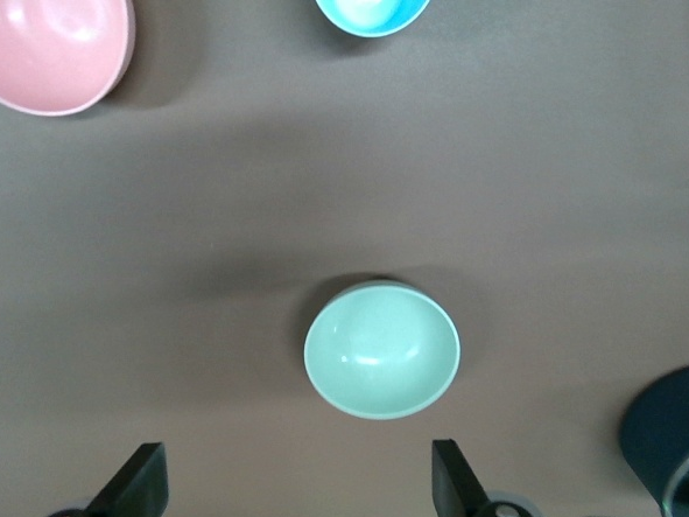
For the fingers to line up with the blue bowl at [365, 18], the hand should shift 4cm to the right.
In my own camera frame, to point at the blue bowl at [365, 18] I have to go up.
In the pointing direction, the distance still to close between the jaws and the blue bowl at [365, 18] is 19cm.
